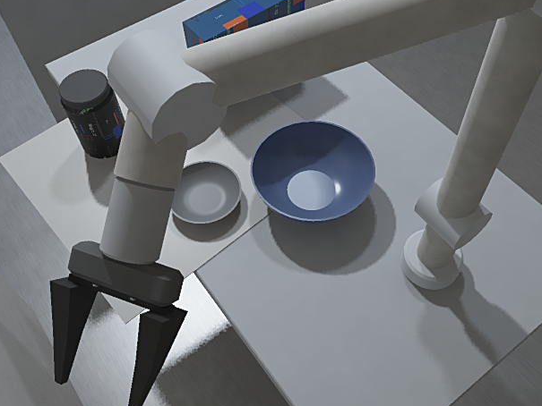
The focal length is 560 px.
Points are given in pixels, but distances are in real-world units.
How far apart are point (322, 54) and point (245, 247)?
1.633 feet

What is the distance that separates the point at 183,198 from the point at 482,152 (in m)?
0.492

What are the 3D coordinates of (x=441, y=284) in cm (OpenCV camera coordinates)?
(24.0, 11.5, 79.3)

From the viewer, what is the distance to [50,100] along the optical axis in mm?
1417

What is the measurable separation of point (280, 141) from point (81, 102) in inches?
12.32

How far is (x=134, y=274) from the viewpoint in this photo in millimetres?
420

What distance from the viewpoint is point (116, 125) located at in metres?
0.907

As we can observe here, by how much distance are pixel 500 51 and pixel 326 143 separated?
1.546 feet

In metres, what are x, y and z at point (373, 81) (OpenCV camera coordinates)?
(0.191, -0.227, 1.038)

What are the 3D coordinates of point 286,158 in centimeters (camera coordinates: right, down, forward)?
(2.5, -7.3, 92.1)

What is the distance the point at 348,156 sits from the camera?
90.5cm

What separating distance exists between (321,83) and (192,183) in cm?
31.9

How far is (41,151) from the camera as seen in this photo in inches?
38.08

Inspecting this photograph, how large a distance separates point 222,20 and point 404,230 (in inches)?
17.37

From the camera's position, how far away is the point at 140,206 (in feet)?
1.342

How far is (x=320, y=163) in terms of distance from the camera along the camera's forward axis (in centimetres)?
92.7

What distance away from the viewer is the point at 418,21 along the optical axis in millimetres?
390

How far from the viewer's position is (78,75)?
0.870 m
